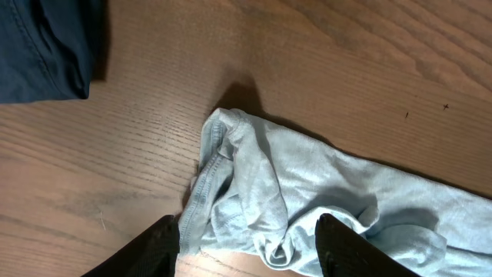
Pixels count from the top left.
Question: How far does the hand need to go straight ahead to be even with the cloth located at (275, 179), in mm?
Answer: 118

Question: The gripper must shift which way to line up with the navy garment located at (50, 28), left or right?
Answer: left

Question: Does the extended centerline of the gripper come within 50 millimetres of the cloth located at (275, 179)? Write 1 for yes and 0 for no.
Answer: 0

Question: Along the gripper's pointing direction, would the navy garment lie beyond a 52 millimetres advance? Write 1 for yes and 0 for no.
Answer: 1

Question: Which way, up or down in the wrist camera picture, should the jaws move so they point straight at the navy garment?
Answer: up

